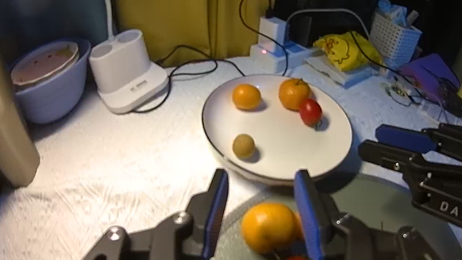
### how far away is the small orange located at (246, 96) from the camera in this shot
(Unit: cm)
28 cm

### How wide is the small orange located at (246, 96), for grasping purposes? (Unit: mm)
36 mm

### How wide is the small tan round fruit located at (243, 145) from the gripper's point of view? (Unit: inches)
1 in

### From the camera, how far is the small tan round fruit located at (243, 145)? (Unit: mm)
225 mm

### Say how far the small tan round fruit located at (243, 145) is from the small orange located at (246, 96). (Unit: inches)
3 in

